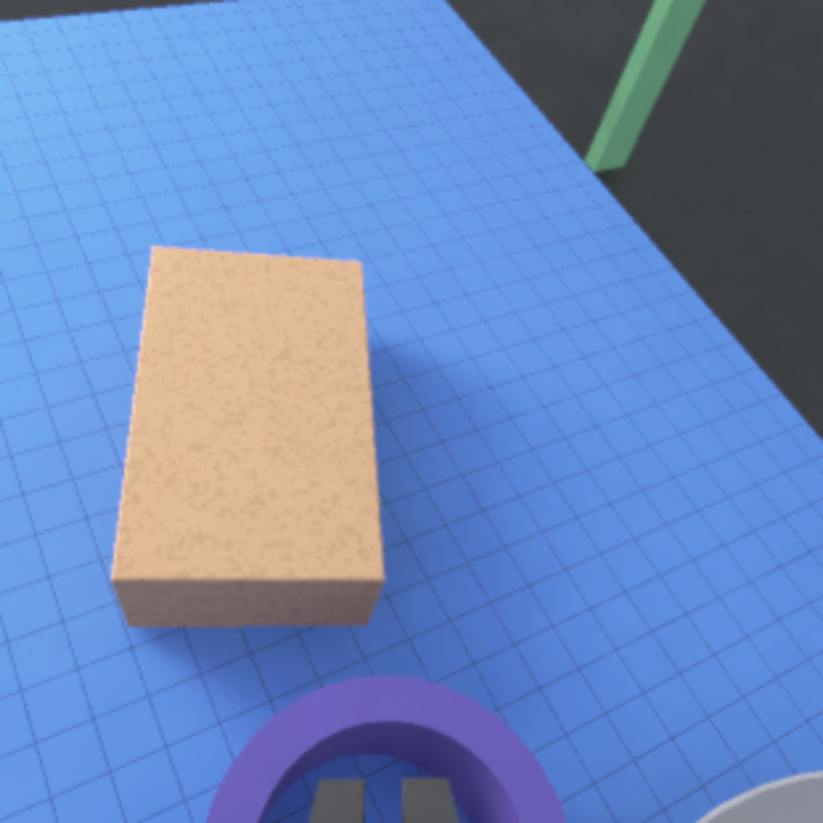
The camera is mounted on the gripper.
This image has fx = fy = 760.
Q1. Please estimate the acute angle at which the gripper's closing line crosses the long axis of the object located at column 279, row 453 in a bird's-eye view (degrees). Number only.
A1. 87

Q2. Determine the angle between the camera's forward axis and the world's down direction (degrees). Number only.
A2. 38

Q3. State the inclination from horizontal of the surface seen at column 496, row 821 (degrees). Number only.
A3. 90

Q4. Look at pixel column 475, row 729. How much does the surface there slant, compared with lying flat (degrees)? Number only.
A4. 1

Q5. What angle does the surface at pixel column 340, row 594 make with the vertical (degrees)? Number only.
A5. 1

